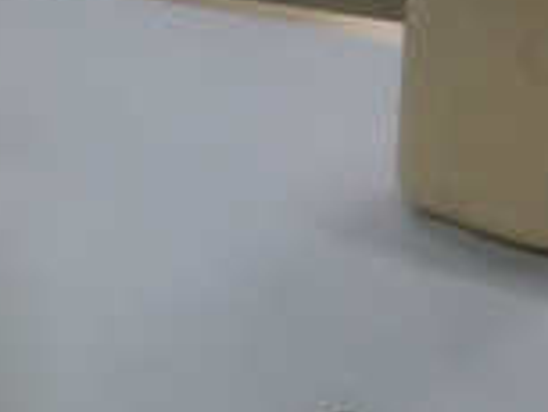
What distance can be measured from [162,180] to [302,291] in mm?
104

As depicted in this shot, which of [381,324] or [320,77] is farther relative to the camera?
[320,77]

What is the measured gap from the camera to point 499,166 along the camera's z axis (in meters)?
0.281

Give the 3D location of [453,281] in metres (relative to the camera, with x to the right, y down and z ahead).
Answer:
(0.064, 0.027, 0.281)

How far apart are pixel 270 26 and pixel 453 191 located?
278 millimetres

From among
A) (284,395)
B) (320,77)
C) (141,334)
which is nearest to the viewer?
(284,395)

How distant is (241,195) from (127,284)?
7.6 centimetres

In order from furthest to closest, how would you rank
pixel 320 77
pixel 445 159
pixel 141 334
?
pixel 320 77 → pixel 445 159 → pixel 141 334

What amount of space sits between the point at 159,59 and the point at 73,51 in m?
0.063

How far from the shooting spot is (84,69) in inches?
18.80

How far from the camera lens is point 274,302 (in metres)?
0.273

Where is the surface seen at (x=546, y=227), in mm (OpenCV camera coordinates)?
(97, 8, 282)

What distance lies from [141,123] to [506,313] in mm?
219

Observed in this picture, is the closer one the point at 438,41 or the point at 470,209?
the point at 438,41

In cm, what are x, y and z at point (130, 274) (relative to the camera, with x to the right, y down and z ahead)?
(-5.4, 2.5, 28.9)

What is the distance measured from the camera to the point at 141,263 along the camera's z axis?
295 mm

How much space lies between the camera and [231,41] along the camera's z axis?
1.699 ft

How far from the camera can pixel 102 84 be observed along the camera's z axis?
1.499 feet

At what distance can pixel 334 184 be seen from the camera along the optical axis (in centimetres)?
34.4

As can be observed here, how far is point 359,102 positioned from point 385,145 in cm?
5.2

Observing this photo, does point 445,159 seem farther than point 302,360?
Yes

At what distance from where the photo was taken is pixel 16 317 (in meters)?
0.268

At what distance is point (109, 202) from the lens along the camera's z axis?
337 mm
